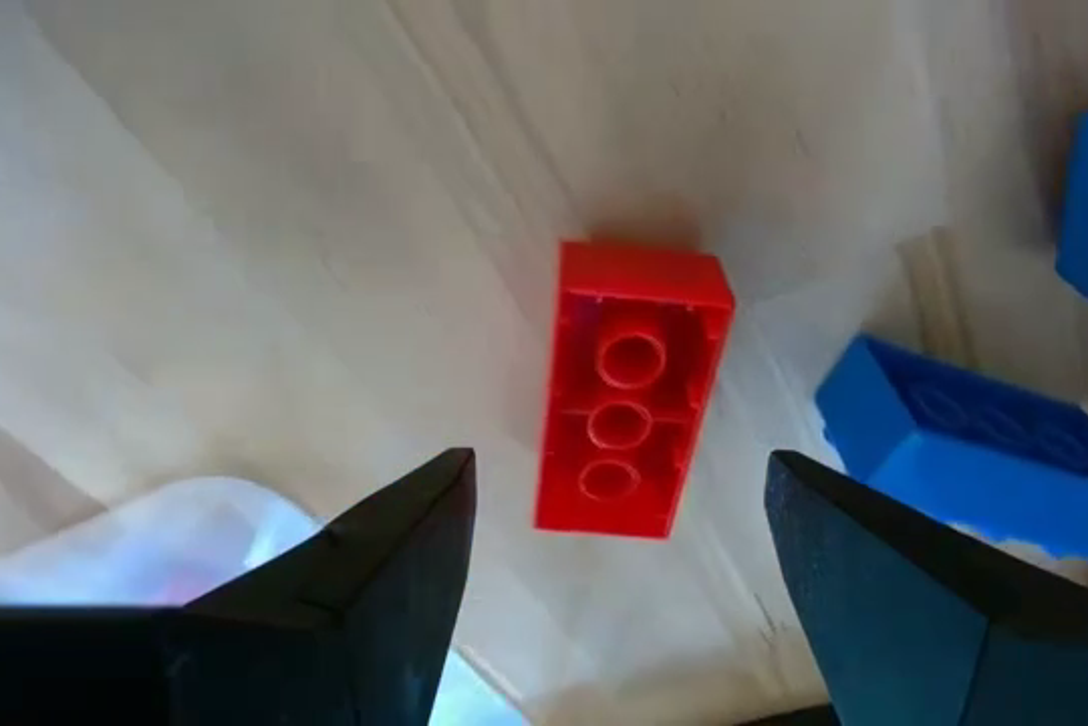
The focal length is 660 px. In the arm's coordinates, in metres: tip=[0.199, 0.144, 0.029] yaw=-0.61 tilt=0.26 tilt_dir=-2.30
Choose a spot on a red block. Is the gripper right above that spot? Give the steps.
Red block: pixel (625, 388)
Where the gripper would land: (630, 403)
Offset right in the image: about -0.002 m
Offset up in the image: about 0.002 m
Image right, in the arm's axes = (cos(yaw), sin(yaw)) = (cos(-0.61), sin(-0.61)) = (0.820, -0.573)
Image up, in the arm's axes = (-sin(yaw), cos(yaw)) = (0.573, 0.820)
Move = offset right * image right + offset up * image up = -0.002 * (0.820, -0.573) + 0.002 * (0.573, 0.820) = (0.000, 0.003) m
Target = tip + move = (0.199, 0.144) + (0.000, 0.003) = (0.199, 0.147) m
Length of the move = sqrt(0.000^2 + 0.003^2) = 0.003 m
Lined up (within 0.02 m)? 0.003 < 0.02, so yes
